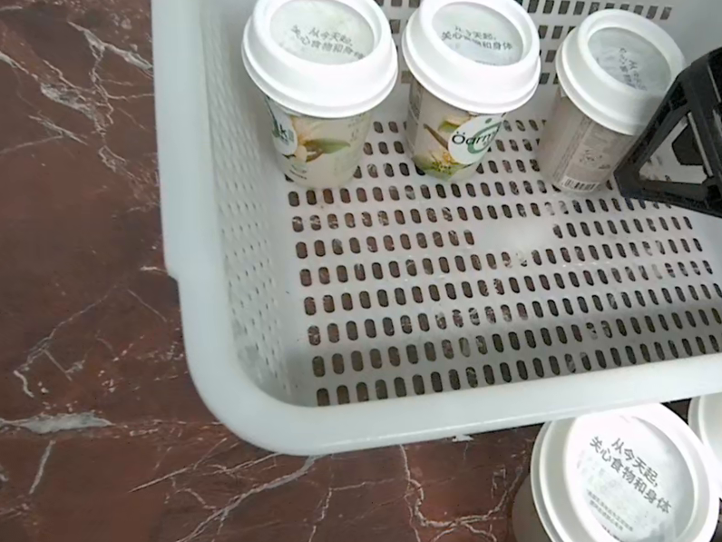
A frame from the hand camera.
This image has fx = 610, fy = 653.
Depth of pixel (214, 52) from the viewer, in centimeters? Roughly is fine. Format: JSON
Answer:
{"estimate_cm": 28}
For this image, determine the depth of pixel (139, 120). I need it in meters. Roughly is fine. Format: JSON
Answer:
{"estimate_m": 0.37}
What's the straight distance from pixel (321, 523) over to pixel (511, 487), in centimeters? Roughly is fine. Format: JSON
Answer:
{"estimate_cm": 9}
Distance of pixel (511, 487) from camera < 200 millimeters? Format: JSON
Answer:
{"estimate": false}
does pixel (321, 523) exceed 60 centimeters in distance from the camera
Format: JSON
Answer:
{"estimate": false}
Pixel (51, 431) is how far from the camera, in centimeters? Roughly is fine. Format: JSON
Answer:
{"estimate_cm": 28}
